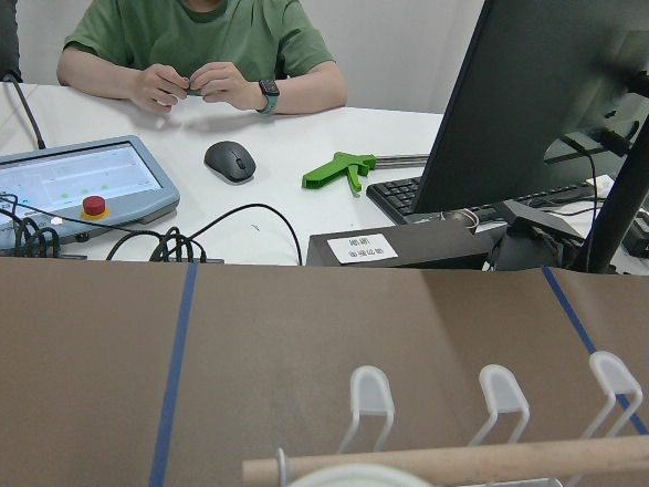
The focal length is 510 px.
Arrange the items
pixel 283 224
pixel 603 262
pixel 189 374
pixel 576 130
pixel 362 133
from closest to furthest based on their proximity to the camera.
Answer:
1. pixel 189 374
2. pixel 576 130
3. pixel 603 262
4. pixel 283 224
5. pixel 362 133

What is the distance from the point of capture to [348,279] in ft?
1.789

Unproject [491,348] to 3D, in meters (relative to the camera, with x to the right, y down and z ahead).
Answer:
(0.160, 0.100, 0.496)

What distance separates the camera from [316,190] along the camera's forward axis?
87.2 centimetres

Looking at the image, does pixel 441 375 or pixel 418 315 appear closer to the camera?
pixel 441 375

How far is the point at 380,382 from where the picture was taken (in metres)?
0.246

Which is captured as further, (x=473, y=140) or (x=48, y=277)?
(x=473, y=140)

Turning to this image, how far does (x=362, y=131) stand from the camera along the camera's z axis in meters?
1.083

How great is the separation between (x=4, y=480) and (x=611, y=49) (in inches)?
26.94

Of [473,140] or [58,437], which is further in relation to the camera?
[473,140]

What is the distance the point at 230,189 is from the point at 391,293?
1.328ft

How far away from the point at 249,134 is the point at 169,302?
0.585 m

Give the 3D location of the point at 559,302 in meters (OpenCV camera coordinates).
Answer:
(0.255, 0.064, 0.560)

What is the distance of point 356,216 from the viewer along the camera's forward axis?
828 mm

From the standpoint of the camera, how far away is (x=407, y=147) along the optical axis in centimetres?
104.8

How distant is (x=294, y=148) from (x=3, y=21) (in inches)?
33.32

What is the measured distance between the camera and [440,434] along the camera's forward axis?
41.3cm

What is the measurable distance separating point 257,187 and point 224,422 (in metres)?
0.519

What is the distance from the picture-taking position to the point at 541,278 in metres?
0.586

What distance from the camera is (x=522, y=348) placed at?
0.500 metres

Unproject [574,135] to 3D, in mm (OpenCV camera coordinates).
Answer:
(311, -134, 641)

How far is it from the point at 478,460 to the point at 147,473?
25.0cm

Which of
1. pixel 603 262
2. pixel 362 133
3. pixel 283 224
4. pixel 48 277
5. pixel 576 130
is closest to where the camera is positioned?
pixel 48 277
